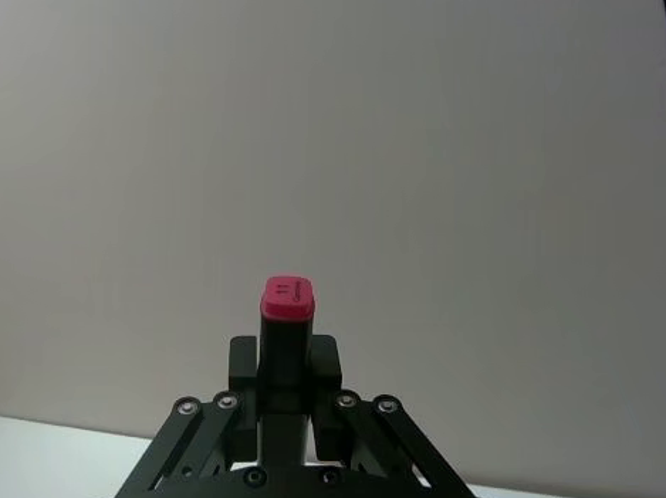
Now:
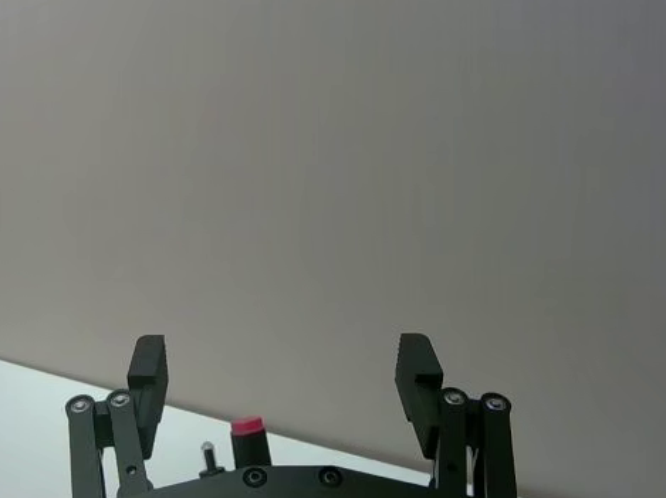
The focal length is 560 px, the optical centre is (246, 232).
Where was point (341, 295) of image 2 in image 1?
[344, 334]
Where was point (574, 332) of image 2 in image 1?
[539, 340]
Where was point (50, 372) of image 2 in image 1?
[118, 433]
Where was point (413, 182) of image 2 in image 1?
[379, 232]
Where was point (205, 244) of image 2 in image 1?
[225, 305]
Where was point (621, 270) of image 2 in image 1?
[561, 283]
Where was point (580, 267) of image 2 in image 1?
[528, 285]
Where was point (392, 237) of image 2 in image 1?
[373, 280]
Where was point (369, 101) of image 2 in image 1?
[330, 173]
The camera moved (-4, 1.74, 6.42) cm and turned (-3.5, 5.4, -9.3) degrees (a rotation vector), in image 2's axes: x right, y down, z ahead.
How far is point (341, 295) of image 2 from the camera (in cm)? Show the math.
Match in image 1: (344, 334)
Lens distortion: small
With the camera's turn undone = (344, 334) rotated by (3.5, -5.4, 9.3) degrees = (275, 308)
Parallax in x = 275 - 341 = -66 px
Pixels from centre = 275 - 246 = 29 px
Depth = (focal length * move right - pixels from centre * move ahead) / parallax = (560 * (-4) - 29 * 6.42) / (-66) = (-2240 - 186.18) / (-66) = -2426.18 / (-66) = 36.8 cm
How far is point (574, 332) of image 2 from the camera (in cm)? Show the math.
Match in image 1: (539, 340)
Lens distortion: small
With the camera's turn undone = (539, 340) rotated by (3.5, -5.4, 9.3) degrees = (455, 341)
Parallax in x = 455 - 574 = -119 px
Pixels from centre = 455 - 246 = 209 px
Depth = (focal length * move right - pixels from centre * move ahead) / parallax = (560 * (-4) - 209 * 6.42) / (-119) = (-2240 - 1341.78) / (-119) = -3581.78 / (-119) = 30.1 cm
